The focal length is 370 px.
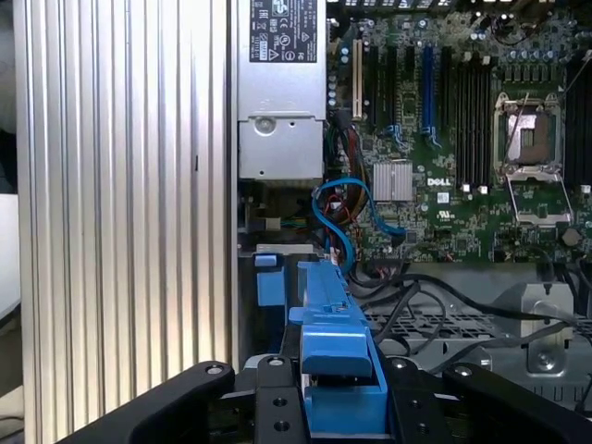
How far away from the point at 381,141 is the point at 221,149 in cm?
18.8

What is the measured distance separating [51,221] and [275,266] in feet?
1.06

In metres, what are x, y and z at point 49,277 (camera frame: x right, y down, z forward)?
(-0.300, 0.062, 0.443)

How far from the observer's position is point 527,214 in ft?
1.38

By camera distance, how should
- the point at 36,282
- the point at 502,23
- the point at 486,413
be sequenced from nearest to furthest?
the point at 486,413 → the point at 502,23 → the point at 36,282

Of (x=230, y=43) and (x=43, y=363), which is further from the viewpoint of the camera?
(x=43, y=363)

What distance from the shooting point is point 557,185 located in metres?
0.42

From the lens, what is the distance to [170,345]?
0.44 m

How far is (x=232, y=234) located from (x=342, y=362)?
0.18 m

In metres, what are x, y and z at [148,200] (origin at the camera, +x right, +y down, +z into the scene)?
(-0.177, -0.032, 0.441)

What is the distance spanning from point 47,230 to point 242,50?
341 millimetres

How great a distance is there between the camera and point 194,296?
444 mm

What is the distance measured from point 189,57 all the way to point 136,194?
17.6 centimetres

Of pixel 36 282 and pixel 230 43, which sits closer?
pixel 230 43

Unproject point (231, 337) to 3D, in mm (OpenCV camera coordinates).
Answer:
(-49, 84, 280)

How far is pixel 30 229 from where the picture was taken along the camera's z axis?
442 millimetres

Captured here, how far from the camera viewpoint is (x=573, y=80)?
41.4cm

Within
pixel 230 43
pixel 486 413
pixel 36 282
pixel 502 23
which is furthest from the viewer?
pixel 36 282

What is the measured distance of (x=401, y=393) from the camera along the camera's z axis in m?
0.09

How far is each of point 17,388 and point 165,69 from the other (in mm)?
472

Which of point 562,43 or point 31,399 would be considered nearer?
point 562,43

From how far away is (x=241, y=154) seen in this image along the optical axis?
274 millimetres

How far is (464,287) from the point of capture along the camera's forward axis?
438 mm
